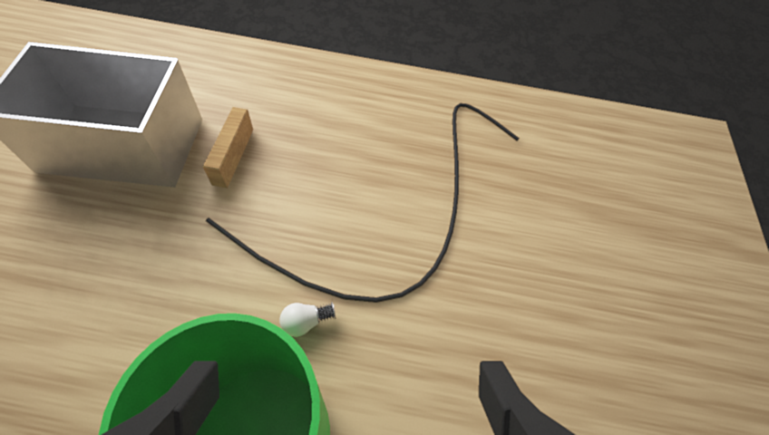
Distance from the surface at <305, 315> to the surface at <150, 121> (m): 0.17 m
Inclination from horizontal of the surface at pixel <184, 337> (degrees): 90 degrees
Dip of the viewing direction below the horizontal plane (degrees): 59 degrees
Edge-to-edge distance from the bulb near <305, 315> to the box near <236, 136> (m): 0.12 m
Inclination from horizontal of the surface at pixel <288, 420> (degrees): 0 degrees
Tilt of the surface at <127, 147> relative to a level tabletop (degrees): 90 degrees
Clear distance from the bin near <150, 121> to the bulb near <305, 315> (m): 0.14 m
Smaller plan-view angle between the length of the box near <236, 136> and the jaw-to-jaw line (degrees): 80 degrees
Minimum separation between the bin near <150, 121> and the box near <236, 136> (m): 0.03 m
